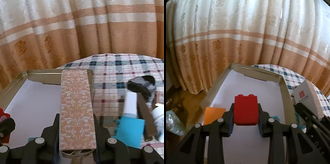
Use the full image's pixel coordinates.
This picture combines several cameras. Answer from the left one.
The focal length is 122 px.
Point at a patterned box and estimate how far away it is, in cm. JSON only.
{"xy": [77, 108], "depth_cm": 9.2}
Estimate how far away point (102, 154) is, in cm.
6.8
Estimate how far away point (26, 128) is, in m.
0.212
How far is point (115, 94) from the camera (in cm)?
26.2
